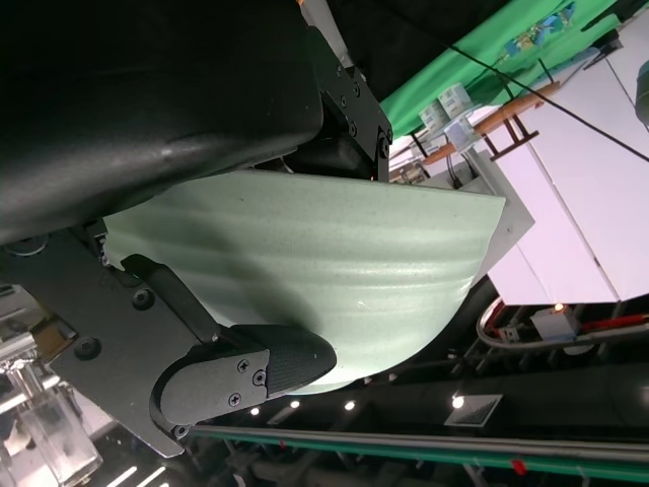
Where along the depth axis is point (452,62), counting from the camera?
The camera is 0.70 m from point (452,62).
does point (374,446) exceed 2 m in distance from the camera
Yes.
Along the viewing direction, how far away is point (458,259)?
It's roughly 0.13 m from the lens.
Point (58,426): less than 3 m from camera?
Yes.
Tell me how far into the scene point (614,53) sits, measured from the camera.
I'd estimate 1.45 m.
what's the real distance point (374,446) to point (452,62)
Close to 3.96 m.
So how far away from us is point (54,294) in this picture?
About 0.06 m from the camera.
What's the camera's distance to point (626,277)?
1.71 m or so.
